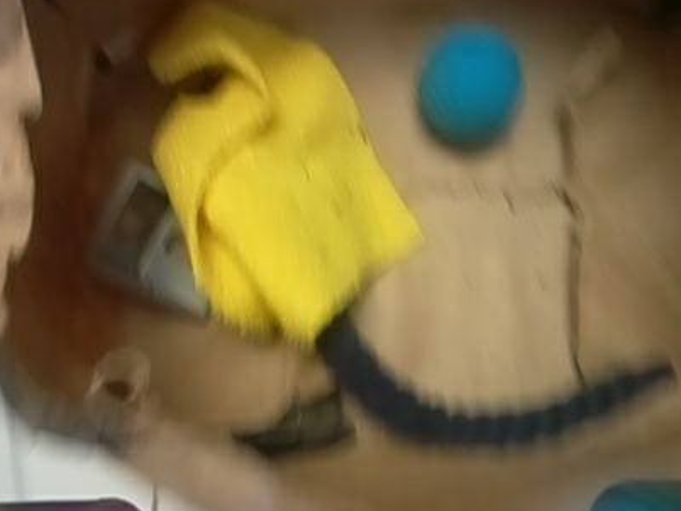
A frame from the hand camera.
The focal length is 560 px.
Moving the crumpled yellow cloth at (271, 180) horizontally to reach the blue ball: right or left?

Right.

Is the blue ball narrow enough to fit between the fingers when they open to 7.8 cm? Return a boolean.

True

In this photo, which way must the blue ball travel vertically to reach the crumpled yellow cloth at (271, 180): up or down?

Down.

